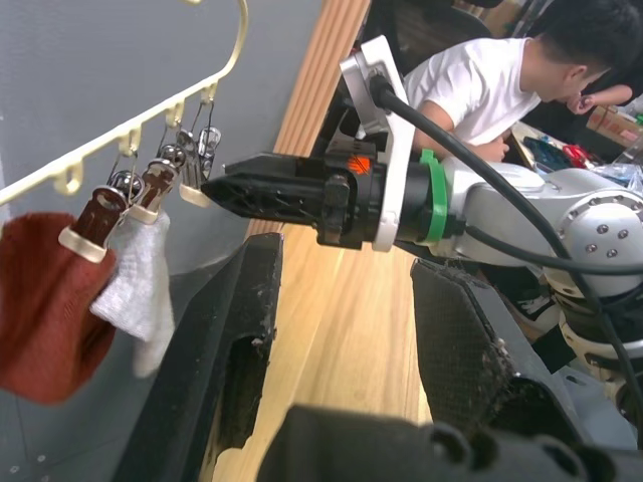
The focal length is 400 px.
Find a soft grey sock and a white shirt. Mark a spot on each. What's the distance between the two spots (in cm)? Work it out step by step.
Soft grey sock: pixel (135, 303), depth ≈ 22.8 cm
White shirt: pixel (472, 79), depth ≈ 93.6 cm
Difference in the image plane ≈ 64.7 cm
Depth difference = 93.6 − 22.8 = 70.8 cm
Distance = √(difference in the image plane² + depth difference²) = √(64.7² + 70.8²) = 95.9 cm
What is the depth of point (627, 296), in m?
0.22
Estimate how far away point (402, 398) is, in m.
0.42
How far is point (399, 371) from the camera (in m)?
0.45
